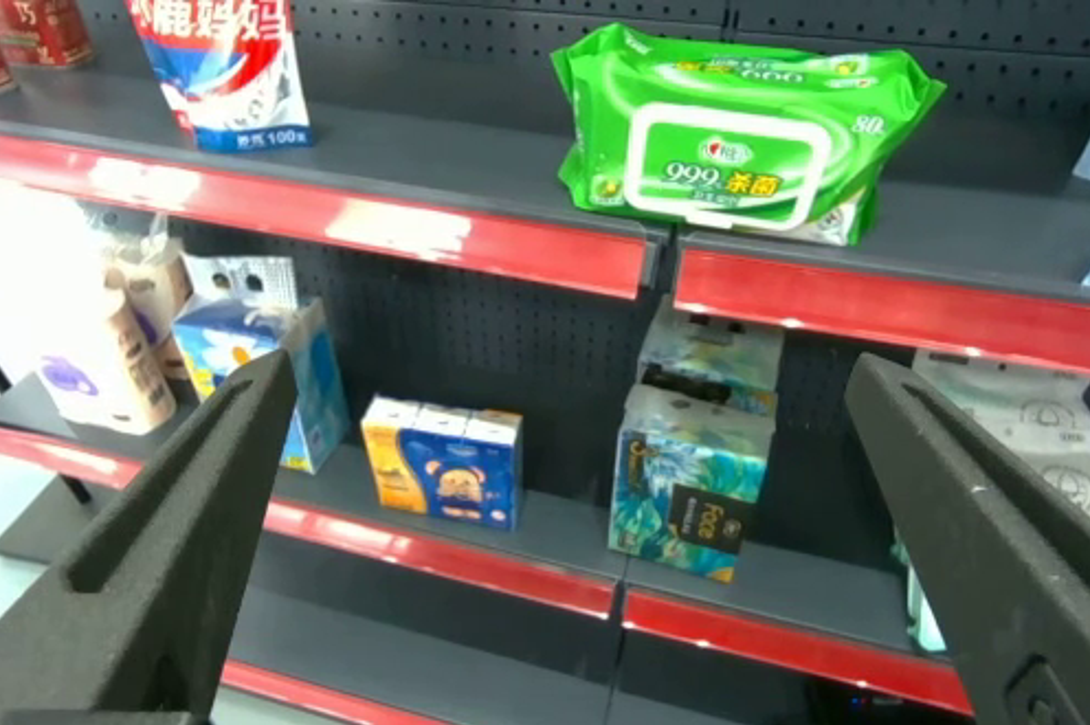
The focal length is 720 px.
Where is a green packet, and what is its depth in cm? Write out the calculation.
Pixel: (739, 135)
Opposite edges: (577, 120), (892, 150)
Apparent size = √((892 − 577)² + (150 − 120)²) = 316 px
Actual size ≈ 18.6 cm
Distance from the camera = focal length × actual size ÷ apparent size = 720 × 18.6 ÷ 316 = 42.4 cm
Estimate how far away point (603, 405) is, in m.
0.894
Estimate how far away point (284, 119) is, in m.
0.554
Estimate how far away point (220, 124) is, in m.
0.548
